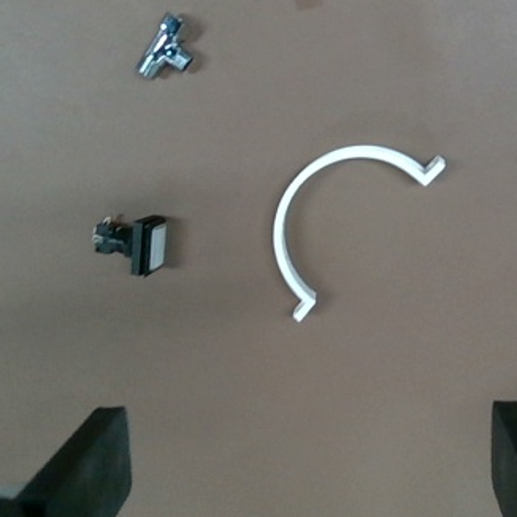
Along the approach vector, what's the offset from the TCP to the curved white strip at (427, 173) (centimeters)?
~38.8 cm

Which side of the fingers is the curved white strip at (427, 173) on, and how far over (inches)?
right by 3.0 in

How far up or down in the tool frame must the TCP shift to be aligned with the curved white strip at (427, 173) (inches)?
up by 1.5 in

